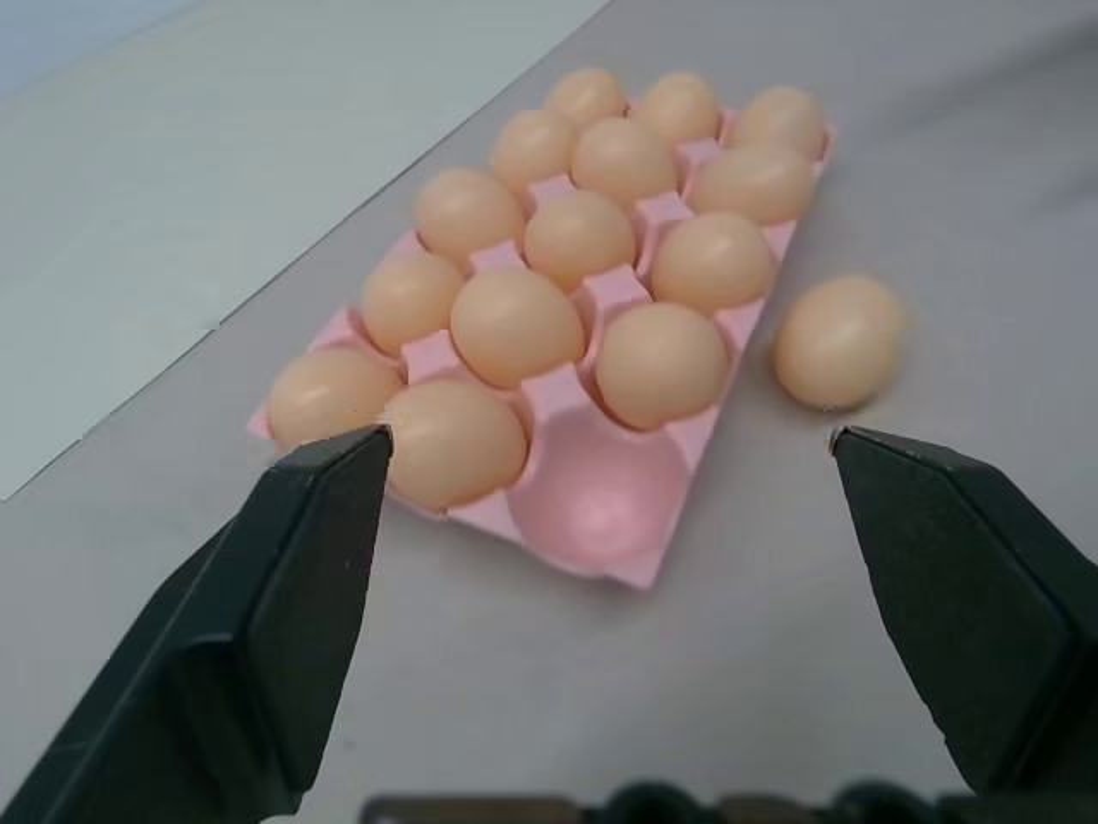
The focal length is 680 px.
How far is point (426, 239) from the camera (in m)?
0.241
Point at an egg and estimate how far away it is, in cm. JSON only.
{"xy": [841, 335], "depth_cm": 19.4}
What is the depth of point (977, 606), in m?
0.071
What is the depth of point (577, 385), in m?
0.192
